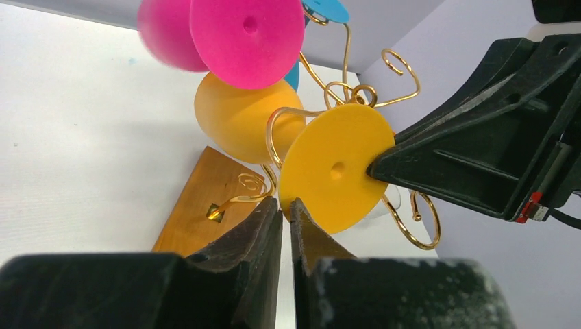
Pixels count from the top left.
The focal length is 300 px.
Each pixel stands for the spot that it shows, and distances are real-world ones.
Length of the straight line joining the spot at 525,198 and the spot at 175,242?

Estimated: 40.2 cm.

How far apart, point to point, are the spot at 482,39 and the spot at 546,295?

About 60.4 cm.

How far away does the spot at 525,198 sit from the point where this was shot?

I'd estimate 16.1 cm.

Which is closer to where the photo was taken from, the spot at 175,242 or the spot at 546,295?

The spot at 175,242 is closest.

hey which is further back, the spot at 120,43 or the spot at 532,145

the spot at 120,43

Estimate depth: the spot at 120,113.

47.2 cm or so.

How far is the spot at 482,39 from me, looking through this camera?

I'd say 71.6 cm.

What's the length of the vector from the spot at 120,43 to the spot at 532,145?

61.1 cm or so.

